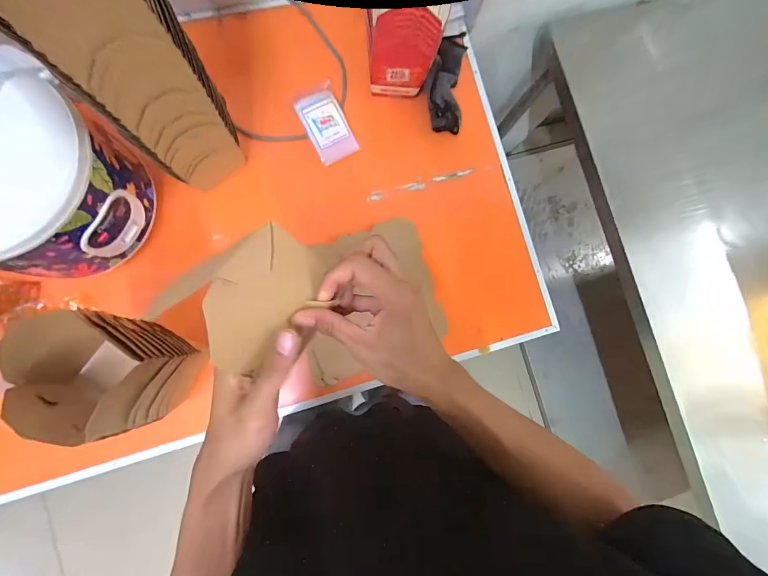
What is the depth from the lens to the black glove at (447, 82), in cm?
68.7
